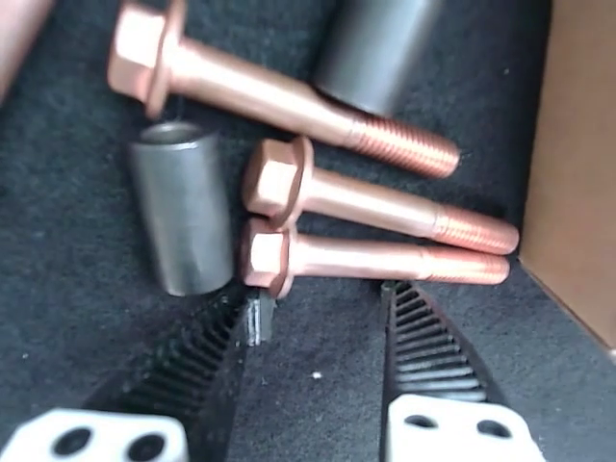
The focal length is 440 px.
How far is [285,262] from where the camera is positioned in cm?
12.0

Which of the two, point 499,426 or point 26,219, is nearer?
point 499,426

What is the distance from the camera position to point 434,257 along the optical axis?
0.139 metres

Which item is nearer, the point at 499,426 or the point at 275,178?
the point at 499,426

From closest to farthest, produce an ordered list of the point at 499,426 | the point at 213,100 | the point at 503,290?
the point at 499,426 < the point at 213,100 < the point at 503,290

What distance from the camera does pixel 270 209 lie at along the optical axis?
0.382 feet

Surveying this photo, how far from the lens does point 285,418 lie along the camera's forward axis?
165 millimetres

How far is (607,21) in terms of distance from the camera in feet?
0.337

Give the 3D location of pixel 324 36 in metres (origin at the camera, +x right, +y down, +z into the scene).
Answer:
(0.007, -0.049, 0.114)

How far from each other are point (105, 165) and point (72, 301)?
0.046m

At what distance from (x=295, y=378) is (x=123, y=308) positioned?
6.5 centimetres

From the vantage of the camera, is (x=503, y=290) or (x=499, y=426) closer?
(x=499, y=426)

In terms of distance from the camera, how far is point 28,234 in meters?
0.124

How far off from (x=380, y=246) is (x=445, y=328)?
0.126 feet

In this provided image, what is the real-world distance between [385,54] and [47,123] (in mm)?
87

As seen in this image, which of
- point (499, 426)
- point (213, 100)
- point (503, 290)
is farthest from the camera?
point (503, 290)

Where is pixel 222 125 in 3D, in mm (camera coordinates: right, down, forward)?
(-21, -27, 119)

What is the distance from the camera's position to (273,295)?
4.82 inches

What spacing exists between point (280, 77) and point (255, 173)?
25mm

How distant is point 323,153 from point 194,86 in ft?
0.146

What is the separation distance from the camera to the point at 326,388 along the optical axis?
0.529 feet

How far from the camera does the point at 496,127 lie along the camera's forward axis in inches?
5.28

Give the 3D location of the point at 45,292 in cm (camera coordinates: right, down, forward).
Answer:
(-7.6, 2.0, 13.2)
